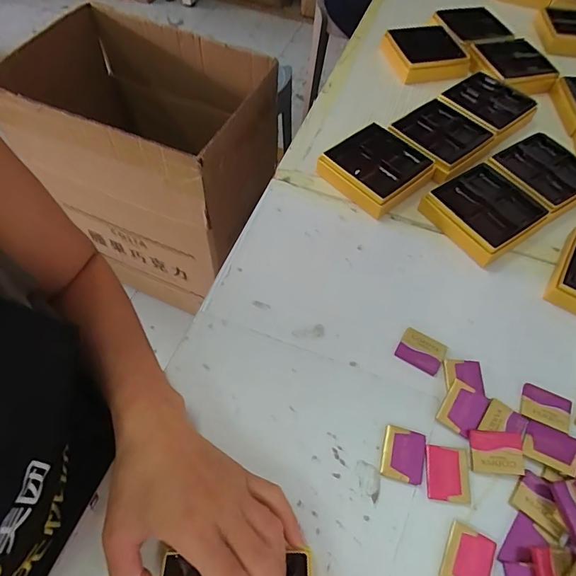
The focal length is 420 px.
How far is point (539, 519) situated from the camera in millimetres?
312

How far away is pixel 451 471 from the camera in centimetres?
32.7

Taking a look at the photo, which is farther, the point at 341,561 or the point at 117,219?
the point at 117,219

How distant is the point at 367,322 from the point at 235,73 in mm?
807

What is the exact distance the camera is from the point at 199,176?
735 millimetres

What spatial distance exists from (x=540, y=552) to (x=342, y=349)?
202 millimetres

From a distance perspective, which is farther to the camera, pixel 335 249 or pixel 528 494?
pixel 335 249

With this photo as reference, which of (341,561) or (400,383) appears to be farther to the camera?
(400,383)

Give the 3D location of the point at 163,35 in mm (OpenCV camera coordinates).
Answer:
(-299, -604, 998)

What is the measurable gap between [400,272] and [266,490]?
0.816 ft

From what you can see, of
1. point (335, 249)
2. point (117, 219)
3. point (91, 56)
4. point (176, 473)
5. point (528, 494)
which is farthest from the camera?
point (91, 56)

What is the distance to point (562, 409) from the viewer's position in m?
0.36

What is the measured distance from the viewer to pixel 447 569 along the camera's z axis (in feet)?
0.97

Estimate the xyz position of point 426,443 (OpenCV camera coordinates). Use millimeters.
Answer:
(112, 126, 338)

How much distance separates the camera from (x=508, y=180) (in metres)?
0.48

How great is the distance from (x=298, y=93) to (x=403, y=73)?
1.61m

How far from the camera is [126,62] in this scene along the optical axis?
1.10 meters

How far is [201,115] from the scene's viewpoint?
1.09 metres

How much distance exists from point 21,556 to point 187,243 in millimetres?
708

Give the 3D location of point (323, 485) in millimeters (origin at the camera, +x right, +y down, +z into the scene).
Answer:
(27, 152, 322)

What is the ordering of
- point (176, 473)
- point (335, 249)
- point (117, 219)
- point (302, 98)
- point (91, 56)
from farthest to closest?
point (302, 98), point (91, 56), point (117, 219), point (335, 249), point (176, 473)

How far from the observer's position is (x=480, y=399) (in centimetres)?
35.6

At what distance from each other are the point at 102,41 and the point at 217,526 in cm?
123.3
